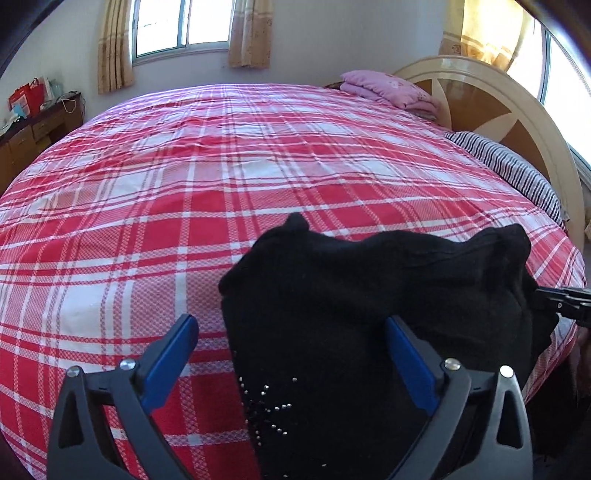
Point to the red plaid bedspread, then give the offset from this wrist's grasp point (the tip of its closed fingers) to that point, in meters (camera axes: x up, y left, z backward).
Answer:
(184,185), offset (0.103, 0.106, -0.077)

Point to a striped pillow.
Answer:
[509,166]

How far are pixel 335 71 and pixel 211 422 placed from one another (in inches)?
98.52

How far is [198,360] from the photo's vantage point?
10.6 cm

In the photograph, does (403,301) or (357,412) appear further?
(403,301)

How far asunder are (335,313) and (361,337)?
1.7cm

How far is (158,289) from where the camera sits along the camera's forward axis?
126 millimetres

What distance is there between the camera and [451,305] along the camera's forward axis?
4.14 inches

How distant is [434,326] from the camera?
101mm

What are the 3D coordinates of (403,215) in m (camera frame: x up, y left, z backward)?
(0.037, -0.118, -0.209)

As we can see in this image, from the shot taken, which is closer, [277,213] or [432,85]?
[277,213]

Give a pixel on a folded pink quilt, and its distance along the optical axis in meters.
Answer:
(388, 91), 0.889 meters

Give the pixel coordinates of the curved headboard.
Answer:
(491, 103)

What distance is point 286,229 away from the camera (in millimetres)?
113

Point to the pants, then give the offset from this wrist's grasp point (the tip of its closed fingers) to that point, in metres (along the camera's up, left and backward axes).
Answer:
(369,295), offset (0.014, -0.040, 0.026)

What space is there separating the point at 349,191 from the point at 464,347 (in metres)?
0.188

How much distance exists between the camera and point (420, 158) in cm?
37.5

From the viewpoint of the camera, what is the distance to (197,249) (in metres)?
0.153

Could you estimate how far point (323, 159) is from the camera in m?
0.283

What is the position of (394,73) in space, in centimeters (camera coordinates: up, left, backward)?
(139.6, -82.5, -120.6)

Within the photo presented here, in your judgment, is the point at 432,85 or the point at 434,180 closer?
the point at 434,180

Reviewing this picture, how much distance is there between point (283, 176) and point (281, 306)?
179 millimetres
